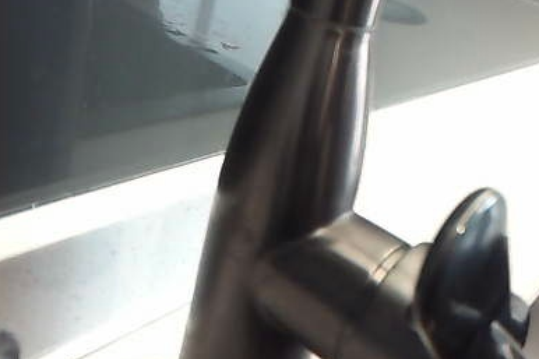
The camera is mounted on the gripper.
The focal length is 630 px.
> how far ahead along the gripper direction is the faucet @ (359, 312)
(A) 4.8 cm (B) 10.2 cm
(A)
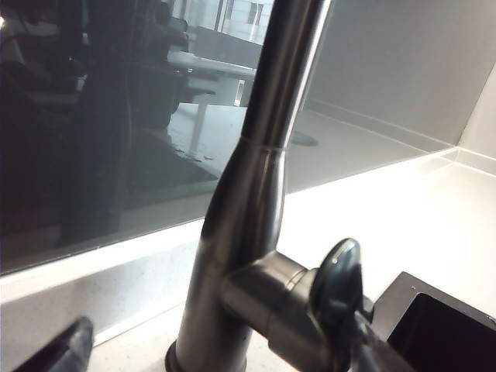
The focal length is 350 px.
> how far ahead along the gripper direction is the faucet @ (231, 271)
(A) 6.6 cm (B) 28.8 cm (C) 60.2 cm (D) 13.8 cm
(A)
